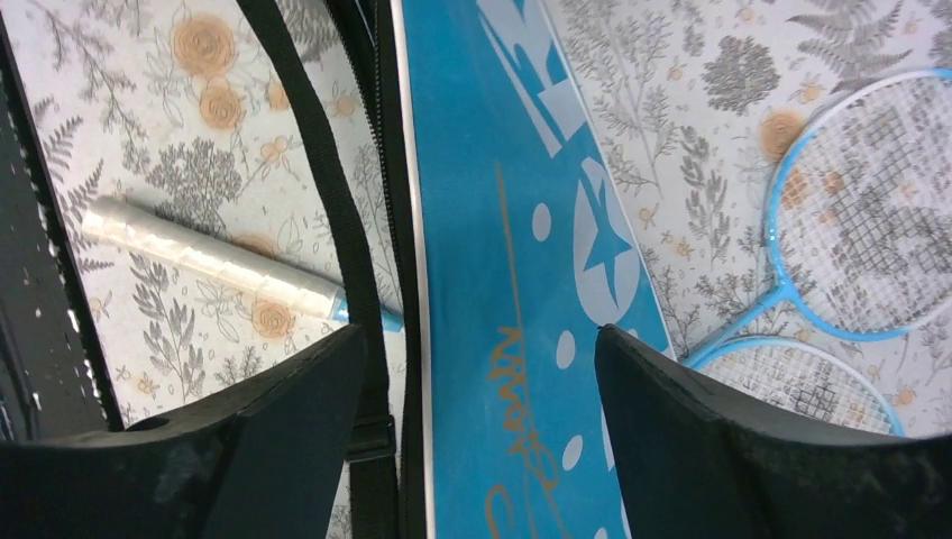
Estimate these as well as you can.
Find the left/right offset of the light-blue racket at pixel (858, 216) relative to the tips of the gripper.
right 0.304 metres

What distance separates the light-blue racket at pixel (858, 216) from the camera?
roughly 0.387 metres

